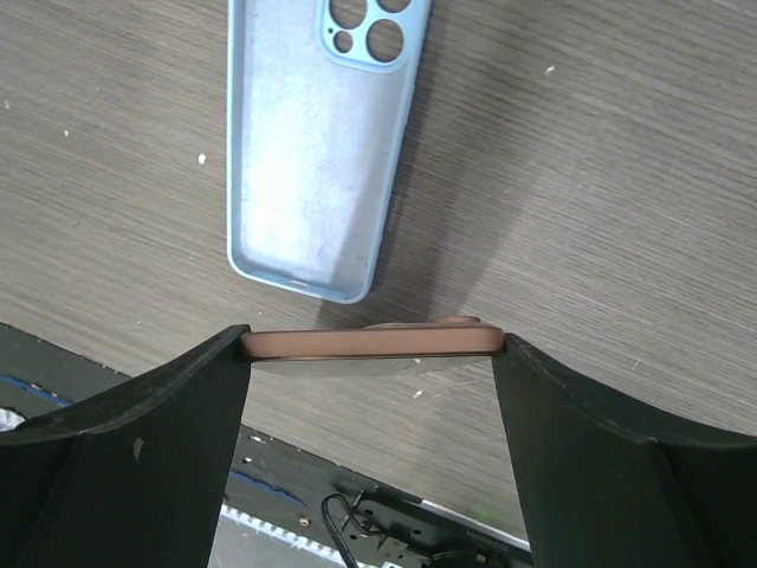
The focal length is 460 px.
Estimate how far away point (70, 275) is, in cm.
30.2
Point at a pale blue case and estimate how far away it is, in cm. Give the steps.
Location: (316, 117)
Opposite edges: (228, 149), (399, 152)
Apparent size = √((399 - 228)² + (152 - 149)²) = 171 px
Real size ≈ 8.5 cm
Distance from the camera = focal length × real size / apparent size = 460 × 8.5 / 171 = 22.9 cm
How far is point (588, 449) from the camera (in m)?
0.08
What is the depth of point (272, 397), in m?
0.32
